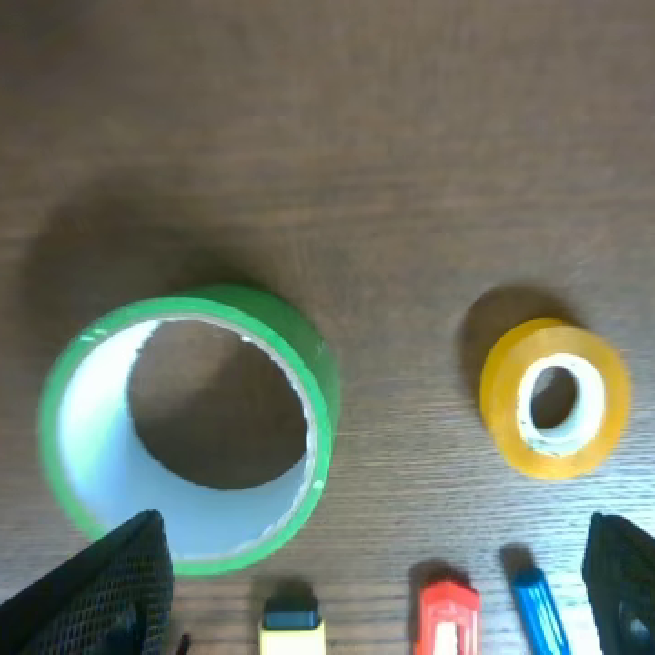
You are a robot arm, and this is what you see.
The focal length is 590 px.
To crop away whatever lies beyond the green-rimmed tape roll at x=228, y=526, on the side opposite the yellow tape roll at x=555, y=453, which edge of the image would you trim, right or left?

left

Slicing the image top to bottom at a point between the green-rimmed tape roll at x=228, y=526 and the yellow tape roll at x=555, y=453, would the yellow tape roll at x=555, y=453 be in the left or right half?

right

